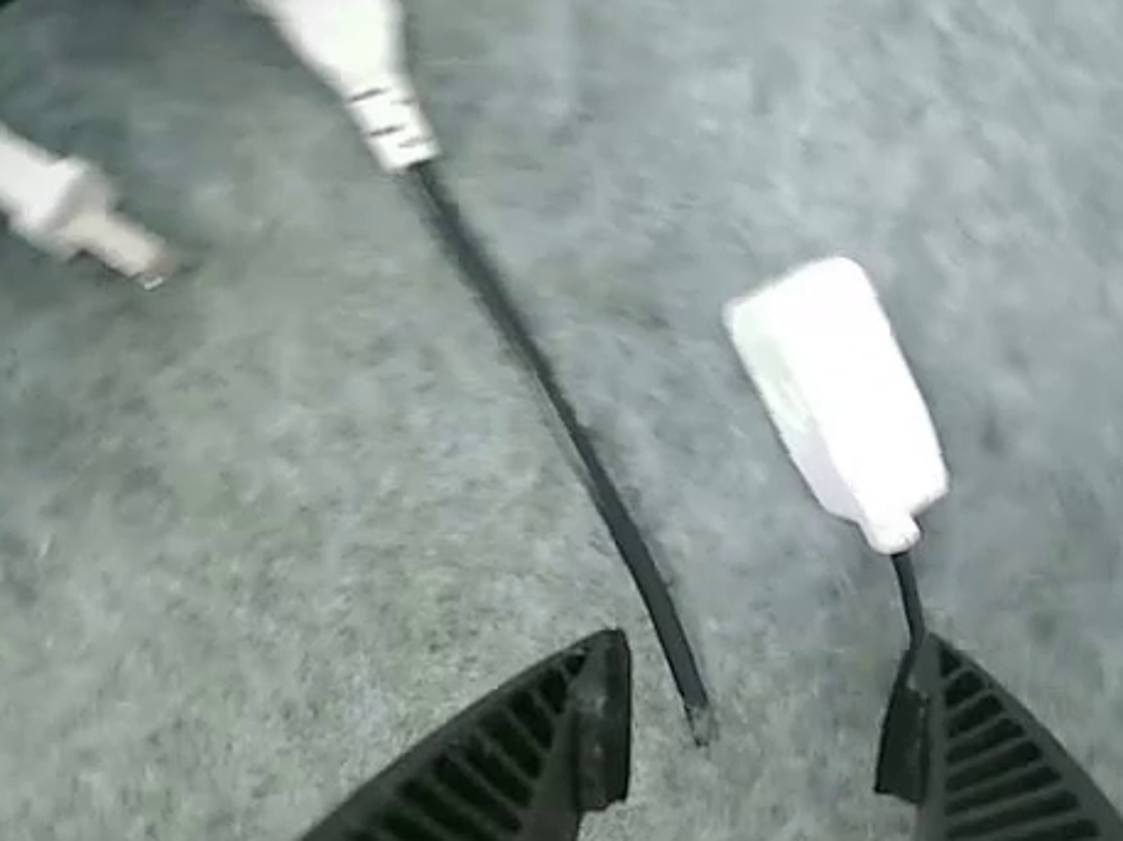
The object referred to as the plug at (822, 356) is roughly 56 millimeters long.
